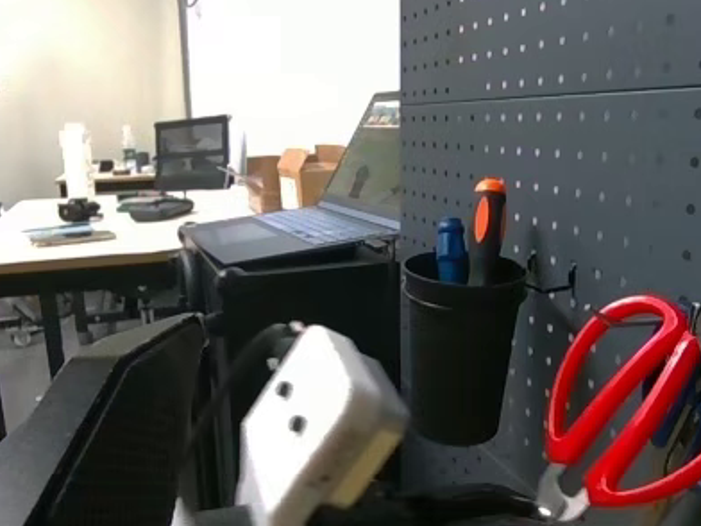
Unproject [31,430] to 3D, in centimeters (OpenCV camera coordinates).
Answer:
(-3.2, 1.7, 7.2)

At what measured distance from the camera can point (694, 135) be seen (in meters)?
0.335

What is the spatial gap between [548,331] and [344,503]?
11.27 inches

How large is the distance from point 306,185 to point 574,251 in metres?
1.159

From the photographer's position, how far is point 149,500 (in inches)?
3.30

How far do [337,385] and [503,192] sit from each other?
286 millimetres

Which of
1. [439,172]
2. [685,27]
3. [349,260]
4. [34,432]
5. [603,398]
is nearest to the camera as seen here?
[34,432]

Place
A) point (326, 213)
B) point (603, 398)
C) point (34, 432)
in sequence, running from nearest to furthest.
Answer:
1. point (34, 432)
2. point (603, 398)
3. point (326, 213)

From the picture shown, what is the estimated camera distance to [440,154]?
61.4 centimetres

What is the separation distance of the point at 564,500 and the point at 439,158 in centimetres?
39.5

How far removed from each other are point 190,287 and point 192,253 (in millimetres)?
84

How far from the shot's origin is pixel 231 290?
2.663 ft

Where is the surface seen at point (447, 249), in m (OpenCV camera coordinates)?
(0.065, -0.009, 0.470)

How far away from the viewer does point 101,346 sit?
0.087 m

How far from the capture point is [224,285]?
810 mm

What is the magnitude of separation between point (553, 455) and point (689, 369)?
0.207 feet

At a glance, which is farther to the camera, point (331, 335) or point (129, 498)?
point (331, 335)

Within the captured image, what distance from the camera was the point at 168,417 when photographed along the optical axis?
0.091m

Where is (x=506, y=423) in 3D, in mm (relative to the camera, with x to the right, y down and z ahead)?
(121, 124, 538)

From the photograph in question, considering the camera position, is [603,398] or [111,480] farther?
[603,398]

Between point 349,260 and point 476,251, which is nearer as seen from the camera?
point 476,251

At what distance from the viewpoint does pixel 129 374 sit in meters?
0.081

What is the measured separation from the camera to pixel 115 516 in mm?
75
